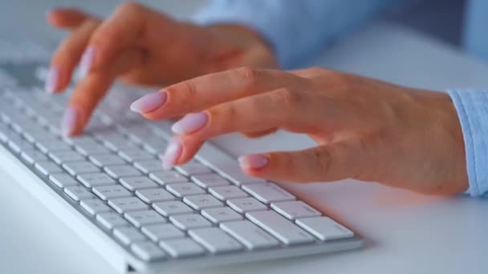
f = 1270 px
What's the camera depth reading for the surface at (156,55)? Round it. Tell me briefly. That's 82cm.
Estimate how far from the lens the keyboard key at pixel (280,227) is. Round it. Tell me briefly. The camera is 59cm from the keyboard key at pixel (280,227).
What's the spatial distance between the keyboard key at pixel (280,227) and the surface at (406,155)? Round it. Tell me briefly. roughly 10cm
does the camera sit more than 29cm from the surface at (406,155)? Yes.
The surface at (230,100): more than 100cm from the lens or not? No.
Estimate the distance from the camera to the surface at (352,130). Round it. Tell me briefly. Approximately 65cm.
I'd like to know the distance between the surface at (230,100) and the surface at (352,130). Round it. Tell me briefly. Approximately 6cm.
